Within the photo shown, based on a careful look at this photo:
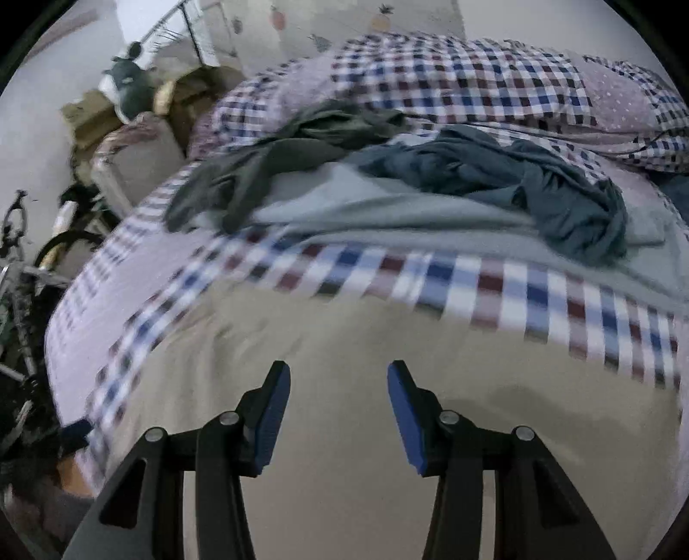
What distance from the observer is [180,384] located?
0.687ft

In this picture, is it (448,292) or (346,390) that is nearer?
(346,390)

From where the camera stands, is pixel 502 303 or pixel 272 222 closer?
pixel 502 303

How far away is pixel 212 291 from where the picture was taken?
29.6 cm

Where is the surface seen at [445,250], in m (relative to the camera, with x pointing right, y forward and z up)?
(0.104, 0.248, 0.048)

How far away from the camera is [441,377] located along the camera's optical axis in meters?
0.18

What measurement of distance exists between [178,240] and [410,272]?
0.42 m

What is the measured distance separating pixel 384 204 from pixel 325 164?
183 mm

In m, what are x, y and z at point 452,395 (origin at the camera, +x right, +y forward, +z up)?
(0.079, 0.167, -0.068)

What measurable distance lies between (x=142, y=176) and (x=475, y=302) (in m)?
1.34

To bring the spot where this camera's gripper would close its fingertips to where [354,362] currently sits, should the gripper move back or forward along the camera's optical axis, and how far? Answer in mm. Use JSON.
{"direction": "forward", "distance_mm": 72}

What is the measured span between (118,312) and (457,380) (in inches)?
17.76

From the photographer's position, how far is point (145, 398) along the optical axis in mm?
207

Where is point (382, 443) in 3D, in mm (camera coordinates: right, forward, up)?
(28, 156, -96)

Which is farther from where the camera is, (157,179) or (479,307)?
(157,179)

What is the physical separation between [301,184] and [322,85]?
394 mm

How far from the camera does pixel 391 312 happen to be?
22.2cm

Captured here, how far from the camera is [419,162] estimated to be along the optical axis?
268 mm

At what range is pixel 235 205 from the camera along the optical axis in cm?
33.1

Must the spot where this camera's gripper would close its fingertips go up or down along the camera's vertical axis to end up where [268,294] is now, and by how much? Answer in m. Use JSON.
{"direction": "up", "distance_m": 0.041}

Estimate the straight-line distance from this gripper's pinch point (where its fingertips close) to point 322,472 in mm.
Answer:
81

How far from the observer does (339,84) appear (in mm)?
494

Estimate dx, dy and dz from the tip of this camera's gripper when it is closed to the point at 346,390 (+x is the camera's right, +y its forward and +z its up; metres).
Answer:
(0.003, 0.058, -0.031)

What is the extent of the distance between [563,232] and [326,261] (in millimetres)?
269

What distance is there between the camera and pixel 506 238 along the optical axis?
0.23m

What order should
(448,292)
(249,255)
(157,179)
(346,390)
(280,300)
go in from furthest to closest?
1. (157,179)
2. (249,255)
3. (280,300)
4. (448,292)
5. (346,390)

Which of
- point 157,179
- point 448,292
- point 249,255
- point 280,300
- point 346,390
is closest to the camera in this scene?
point 346,390
